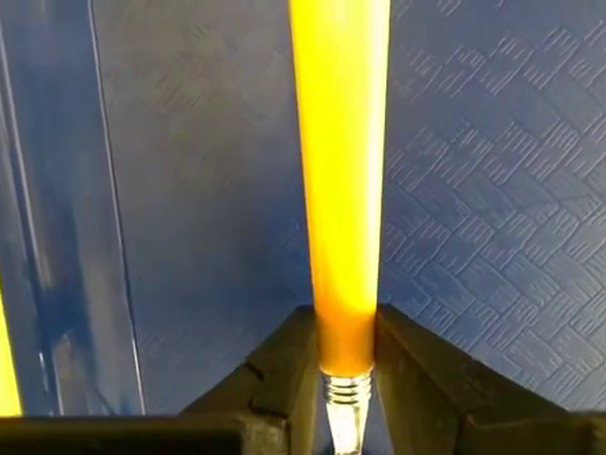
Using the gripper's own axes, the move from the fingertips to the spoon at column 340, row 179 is 0.4 cm to the left, 3.8 cm up and 1.4 cm back.
